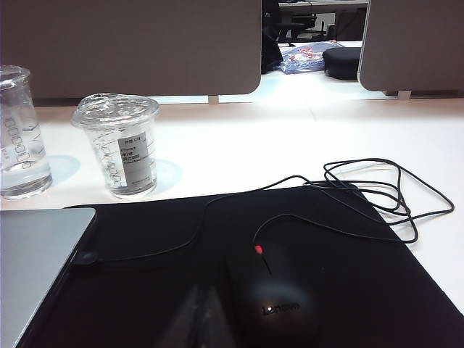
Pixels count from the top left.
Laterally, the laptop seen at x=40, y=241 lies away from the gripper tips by 18 centimetres left.
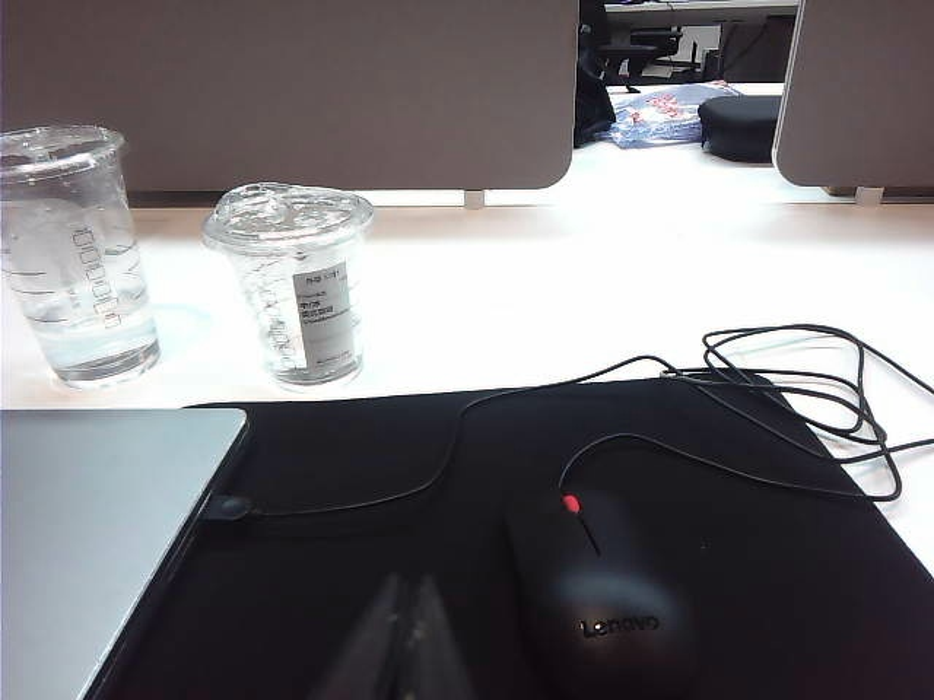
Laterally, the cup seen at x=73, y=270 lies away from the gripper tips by 23 centimetres left.
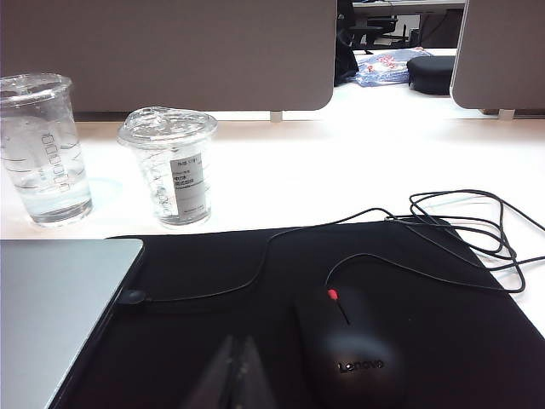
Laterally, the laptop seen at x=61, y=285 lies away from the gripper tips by 16 centimetres left.
